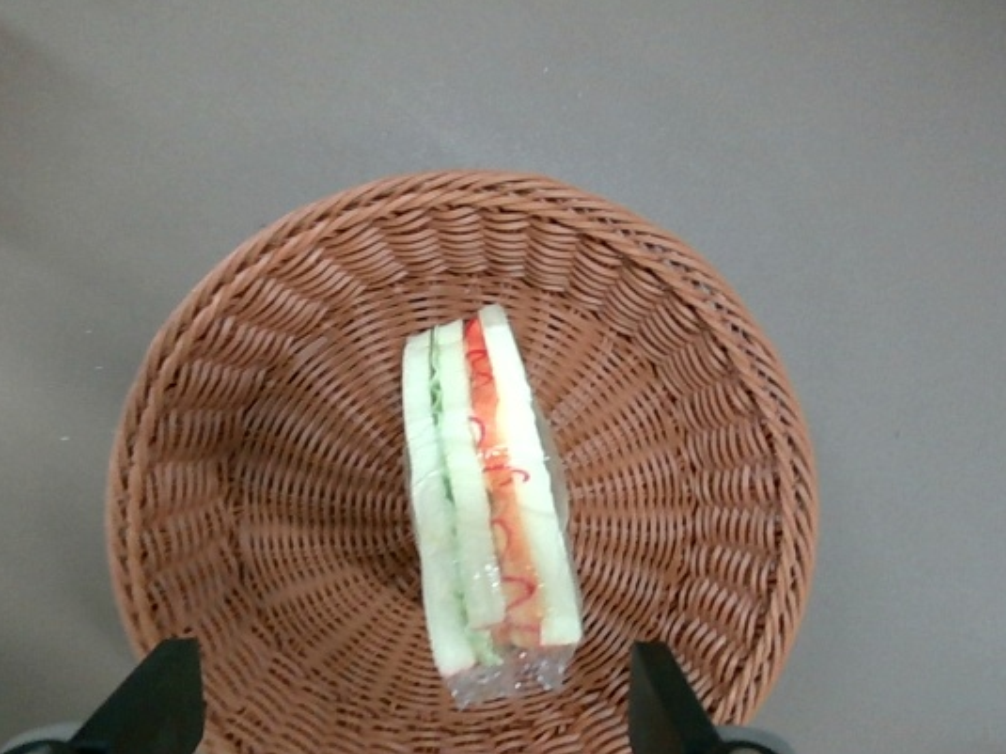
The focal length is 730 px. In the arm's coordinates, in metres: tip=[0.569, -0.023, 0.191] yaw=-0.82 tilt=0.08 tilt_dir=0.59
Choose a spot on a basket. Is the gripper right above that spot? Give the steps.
Basket: pixel (247, 448)
Where the gripper would land: (434, 558)
Error right in the picture: about -0.090 m
Error up in the picture: about 0.027 m
Picture right, in the arm's axes = (cos(yaw), sin(yaw)) = (cos(-0.82), sin(-0.82)) = (0.682, -0.731)
Picture up, in the arm's axes = (-sin(yaw), cos(yaw)) = (0.731, 0.682)
Move = error right * picture right + error up * picture up = -0.090 * (0.682, -0.731) + 0.027 * (0.731, 0.682) = (-0.042, 0.084) m
Target = tip + move = (0.569, -0.023) + (-0.042, 0.084) = (0.527, 0.061) m
Length of the move = sqrt((-0.042)^2 + 0.084^2) = 0.094 m
Lined up (within 0.02 m)? 0.094 >= 0.02, so no
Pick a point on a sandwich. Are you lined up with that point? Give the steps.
Sandwich: pixel (489, 504)
Where the gripper would land: (434, 558)
Error right in the picture: about 0.019 m
Error up in the picture: about 0.017 m
Picture right, in the arm's axes = (cos(yaw), sin(yaw)) = (cos(-0.82), sin(-0.82)) = (0.682, -0.731)
Picture up, in the arm's axes = (-sin(yaw), cos(yaw)) = (0.731, 0.682)
Move = error right * picture right + error up * picture up = 0.019 * (0.682, -0.731) + 0.017 * (0.731, 0.682) = (0.025, -0.002) m
Target = tip + move = (0.569, -0.023) + (0.025, -0.002) = (0.594, -0.025) m
Length of the move = sqrt(0.025^2 + (-0.002)^2) = 0.025 m
Lined up (within 0.02 m)? 0.025 >= 0.02, so no
